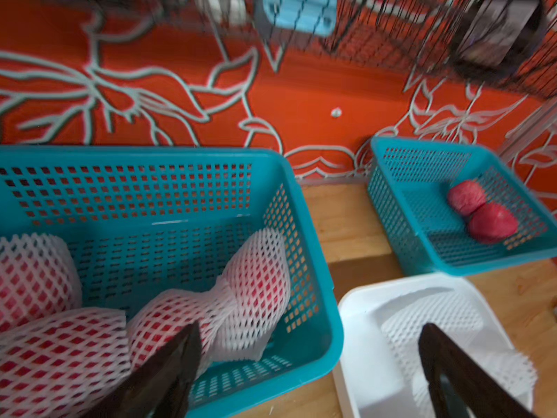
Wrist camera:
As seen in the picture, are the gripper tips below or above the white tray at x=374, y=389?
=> above
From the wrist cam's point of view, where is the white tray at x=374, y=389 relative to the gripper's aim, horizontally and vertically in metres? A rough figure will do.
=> 0.08 right / 0.24 down
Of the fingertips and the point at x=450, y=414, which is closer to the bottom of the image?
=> the point at x=450, y=414
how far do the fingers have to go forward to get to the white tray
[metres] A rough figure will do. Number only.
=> 0.10
